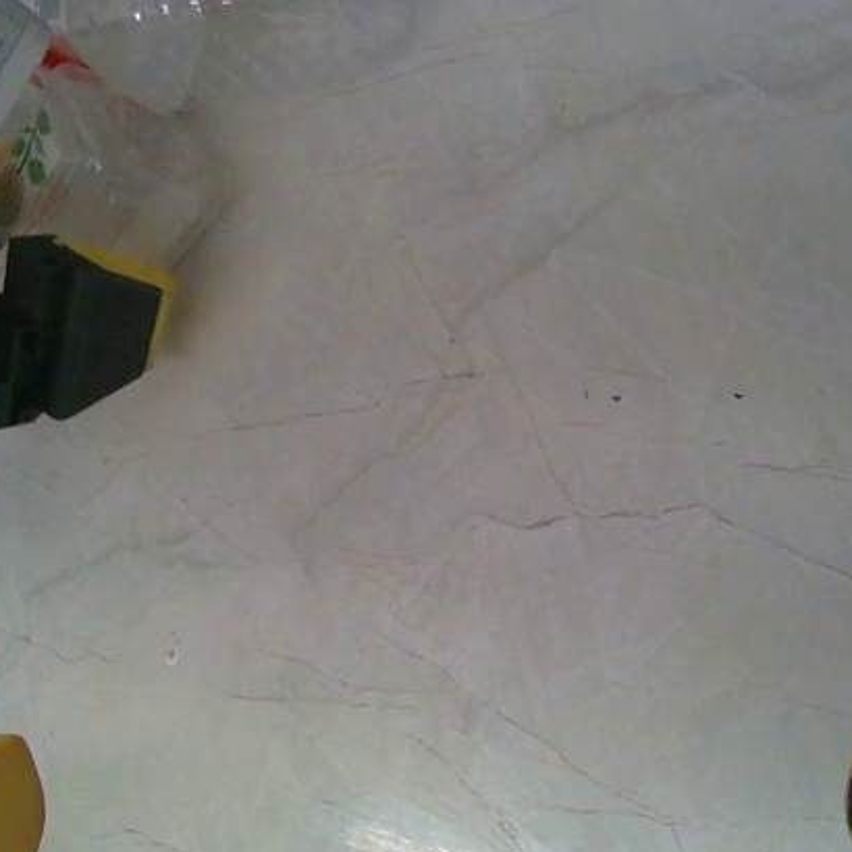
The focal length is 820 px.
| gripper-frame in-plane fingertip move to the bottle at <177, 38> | Left 11 cm, up 8 cm. |
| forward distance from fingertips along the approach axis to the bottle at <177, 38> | 31 cm. |
